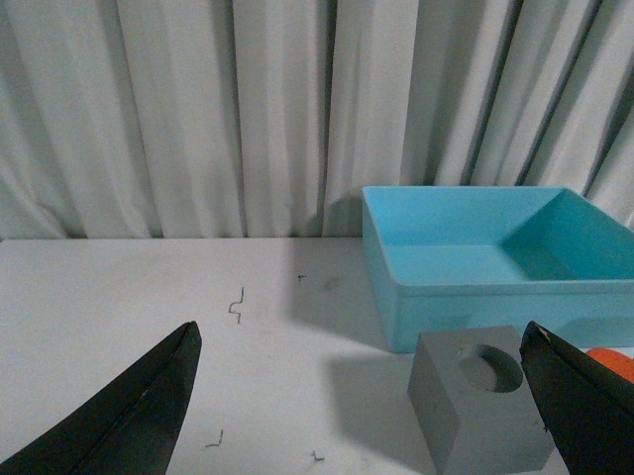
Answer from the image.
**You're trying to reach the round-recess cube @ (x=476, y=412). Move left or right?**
The round-recess cube @ (x=476, y=412)? right.

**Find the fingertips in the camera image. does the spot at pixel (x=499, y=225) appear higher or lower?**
The spot at pixel (x=499, y=225) is higher in the camera image.

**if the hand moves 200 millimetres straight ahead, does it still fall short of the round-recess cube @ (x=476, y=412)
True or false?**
False

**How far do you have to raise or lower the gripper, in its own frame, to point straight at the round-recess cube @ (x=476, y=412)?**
It's 173 millimetres down in the gripper's frame.

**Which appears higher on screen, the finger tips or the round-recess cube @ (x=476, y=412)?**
The finger tips are higher in the 2D image.

